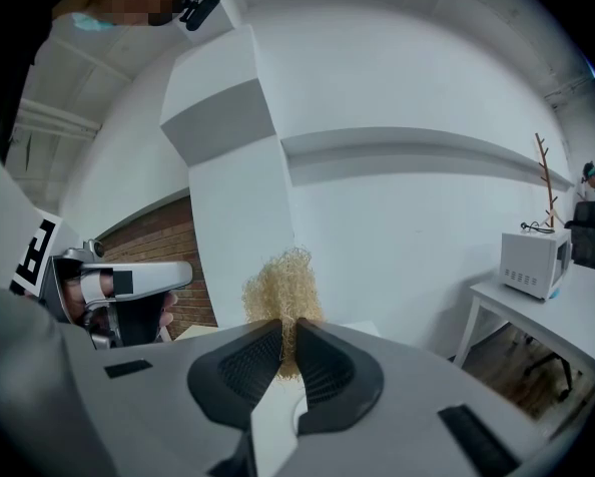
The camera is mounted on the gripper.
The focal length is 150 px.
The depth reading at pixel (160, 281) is 9.8cm.
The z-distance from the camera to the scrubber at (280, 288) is 10.9cm.
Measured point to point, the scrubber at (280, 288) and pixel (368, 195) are 59.4cm apart.
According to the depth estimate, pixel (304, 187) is 60.1cm from the camera.
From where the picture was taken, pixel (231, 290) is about 51.5cm away.
